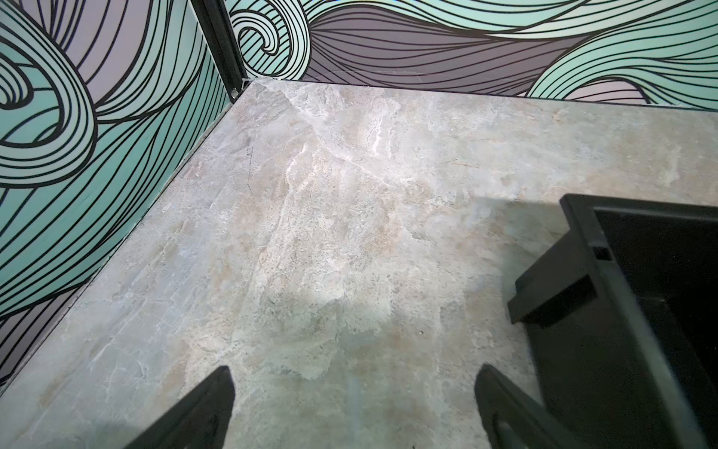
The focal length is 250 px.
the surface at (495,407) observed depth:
8.1 cm.
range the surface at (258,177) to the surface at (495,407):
25.6 cm.
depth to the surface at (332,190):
25.0 cm.
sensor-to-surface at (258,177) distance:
26.3 cm.
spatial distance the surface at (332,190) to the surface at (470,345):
16.9 cm.
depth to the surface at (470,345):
16.5 cm.
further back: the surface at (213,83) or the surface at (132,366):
The surface at (213,83).
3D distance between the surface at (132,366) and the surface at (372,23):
42.2 cm.
